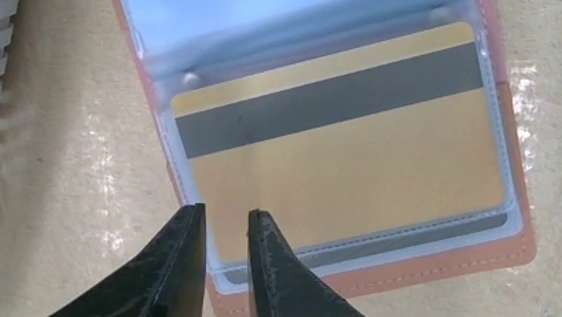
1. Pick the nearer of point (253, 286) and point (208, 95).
point (253, 286)
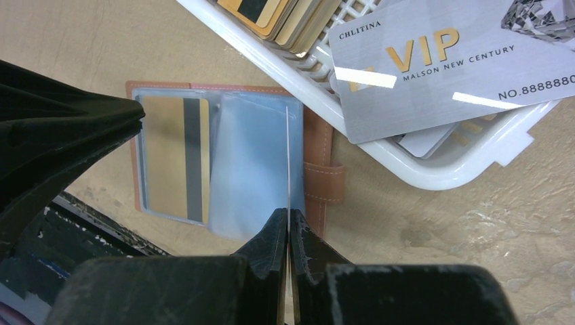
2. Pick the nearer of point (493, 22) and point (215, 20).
point (493, 22)
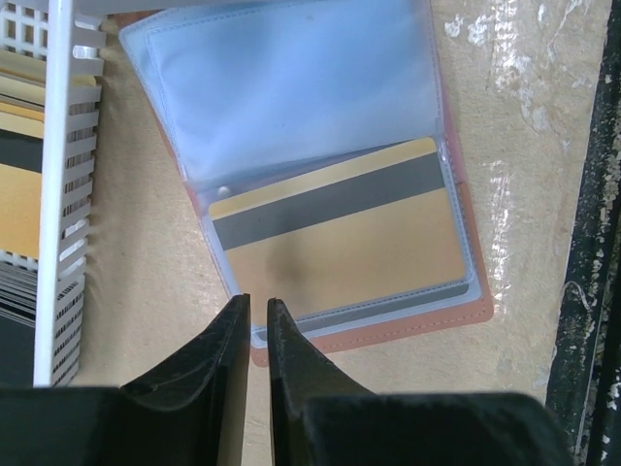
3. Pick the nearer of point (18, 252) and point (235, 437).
point (235, 437)
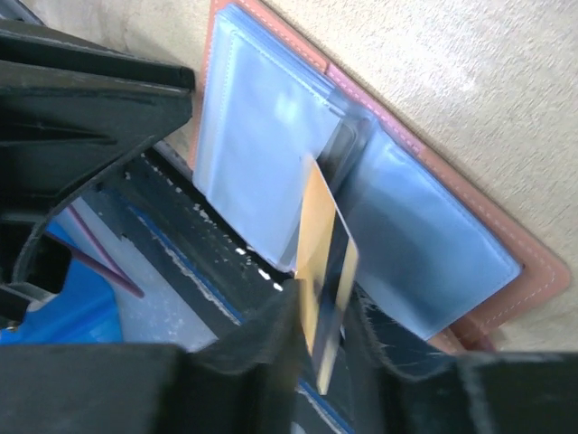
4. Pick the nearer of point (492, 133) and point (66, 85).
point (492, 133)
